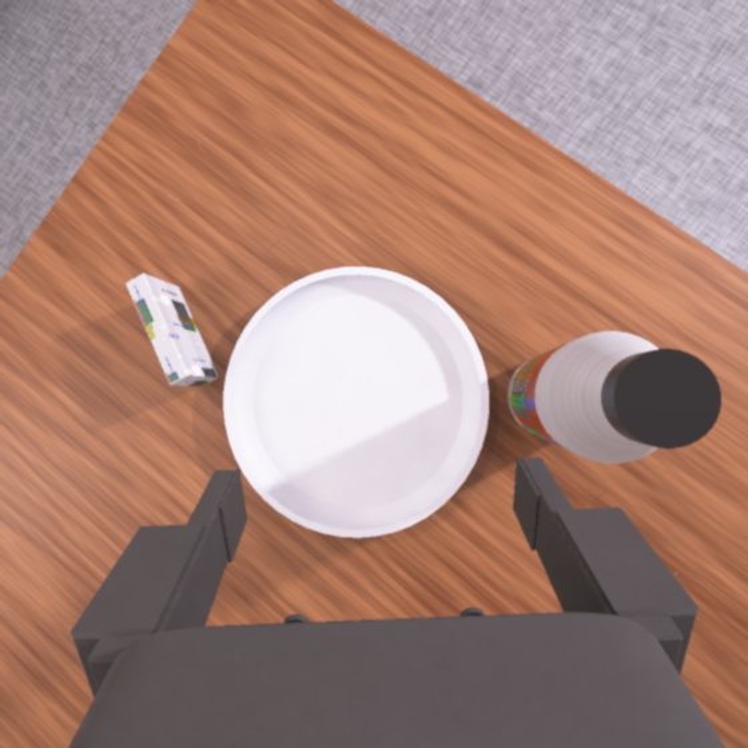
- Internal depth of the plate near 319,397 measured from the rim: 0.012 m
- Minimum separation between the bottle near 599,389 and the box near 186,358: 0.199 m
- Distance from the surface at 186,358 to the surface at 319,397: 0.090 m
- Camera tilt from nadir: 9 degrees
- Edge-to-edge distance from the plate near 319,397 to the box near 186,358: 0.012 m
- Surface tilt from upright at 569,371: 22 degrees
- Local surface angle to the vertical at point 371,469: 90 degrees
